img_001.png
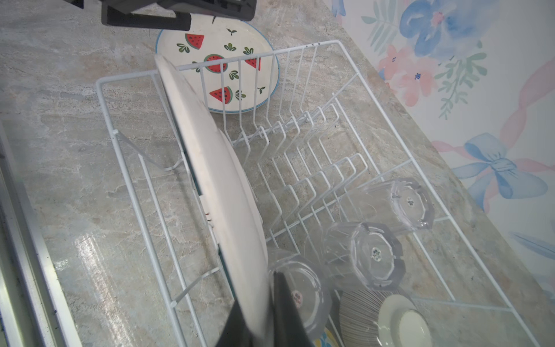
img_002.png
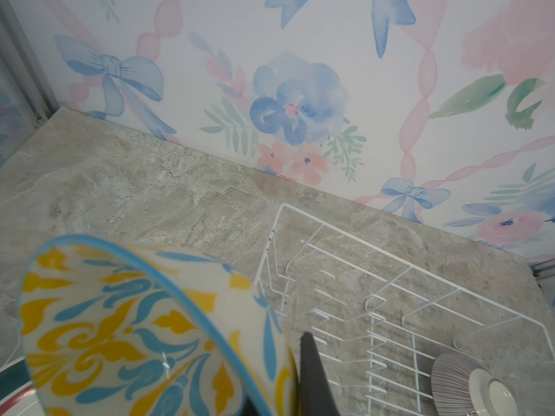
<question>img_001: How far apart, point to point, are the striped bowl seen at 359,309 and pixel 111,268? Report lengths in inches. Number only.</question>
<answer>12.0</answer>
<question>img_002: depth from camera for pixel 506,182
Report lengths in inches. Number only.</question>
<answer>17.0</answer>
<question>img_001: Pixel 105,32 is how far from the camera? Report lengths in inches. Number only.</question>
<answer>13.0</answer>
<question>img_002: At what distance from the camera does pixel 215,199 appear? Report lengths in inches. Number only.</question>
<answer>16.1</answer>
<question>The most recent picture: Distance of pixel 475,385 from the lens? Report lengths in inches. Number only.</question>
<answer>11.9</answer>
